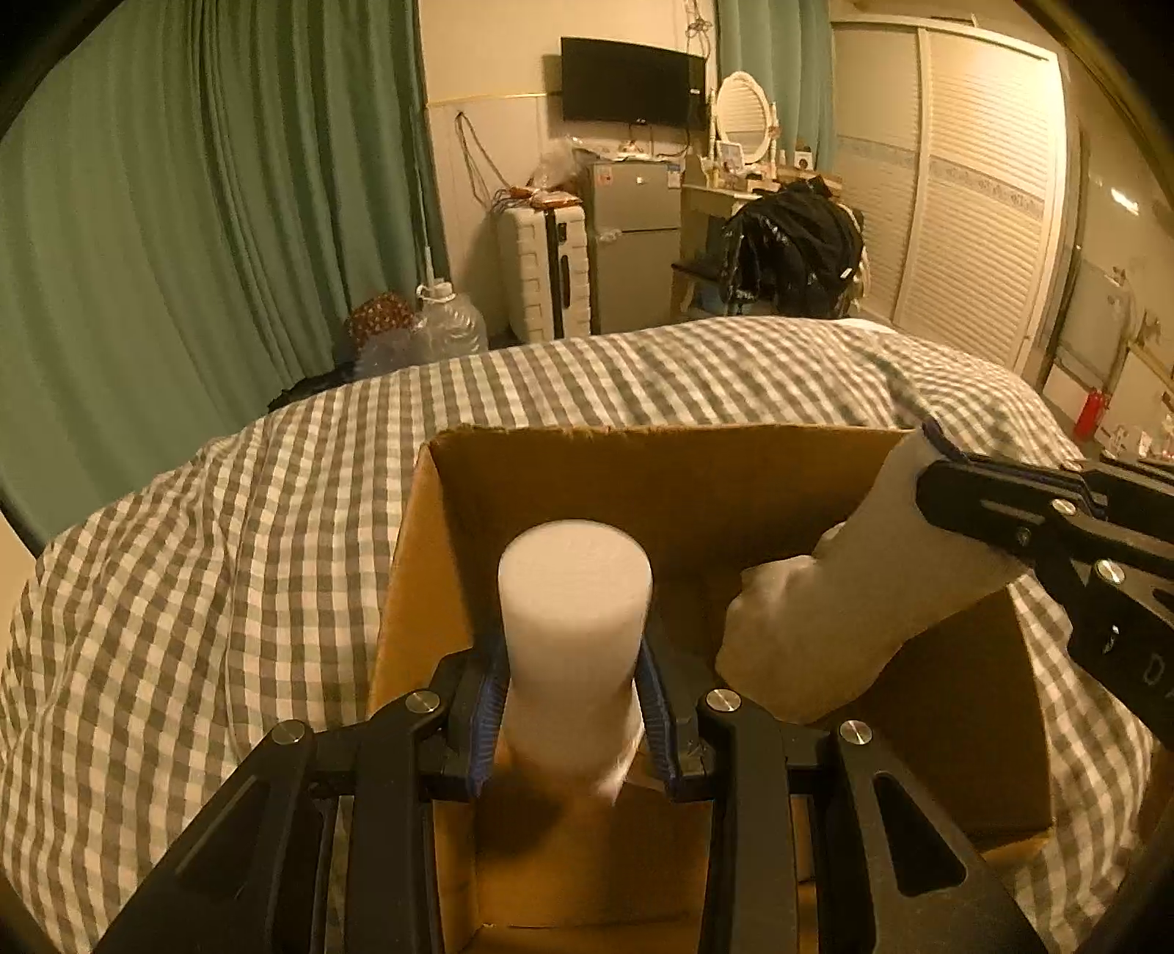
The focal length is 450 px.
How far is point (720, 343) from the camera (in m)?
0.355
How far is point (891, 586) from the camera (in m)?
0.115
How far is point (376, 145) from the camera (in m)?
1.323
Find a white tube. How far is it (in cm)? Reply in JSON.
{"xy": [572, 581], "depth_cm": 9.1}
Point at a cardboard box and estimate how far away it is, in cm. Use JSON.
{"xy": [715, 501], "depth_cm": 18.2}
